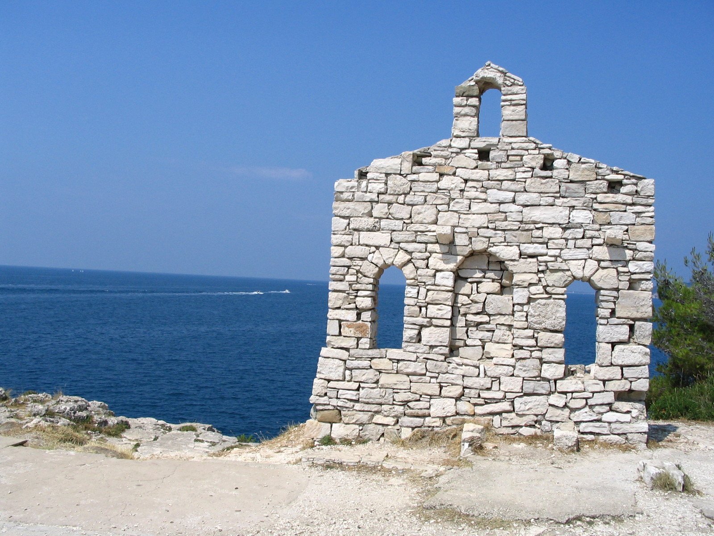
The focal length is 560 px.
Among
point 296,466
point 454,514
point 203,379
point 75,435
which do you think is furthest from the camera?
point 203,379

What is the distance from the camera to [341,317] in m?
8.93

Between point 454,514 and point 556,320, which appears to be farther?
point 556,320

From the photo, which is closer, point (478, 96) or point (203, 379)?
point (478, 96)

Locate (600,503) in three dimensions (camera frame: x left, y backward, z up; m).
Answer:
(-2.76, -6.29, -2.66)

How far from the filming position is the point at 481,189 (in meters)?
8.69

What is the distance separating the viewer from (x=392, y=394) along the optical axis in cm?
876

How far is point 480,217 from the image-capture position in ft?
28.4

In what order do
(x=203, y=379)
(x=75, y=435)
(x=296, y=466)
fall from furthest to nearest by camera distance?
(x=203, y=379) → (x=75, y=435) → (x=296, y=466)

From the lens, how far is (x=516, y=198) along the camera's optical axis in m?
8.58

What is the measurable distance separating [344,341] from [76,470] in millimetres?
4142

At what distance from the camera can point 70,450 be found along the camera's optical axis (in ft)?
28.1

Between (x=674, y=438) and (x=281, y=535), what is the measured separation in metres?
6.84

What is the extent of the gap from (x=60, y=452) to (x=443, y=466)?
5.58 metres

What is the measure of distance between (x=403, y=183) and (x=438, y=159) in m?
0.67

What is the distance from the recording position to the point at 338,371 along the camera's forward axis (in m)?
8.85

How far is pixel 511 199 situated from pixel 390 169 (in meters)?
1.94

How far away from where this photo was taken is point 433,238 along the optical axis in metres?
8.73

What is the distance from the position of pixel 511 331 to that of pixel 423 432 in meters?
2.09

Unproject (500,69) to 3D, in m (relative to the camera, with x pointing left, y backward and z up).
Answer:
(-2.28, -8.86, 3.15)

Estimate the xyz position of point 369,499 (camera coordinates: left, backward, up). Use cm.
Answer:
(-15, -663, -275)

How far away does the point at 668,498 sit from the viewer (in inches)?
255

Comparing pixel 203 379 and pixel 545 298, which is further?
pixel 203 379
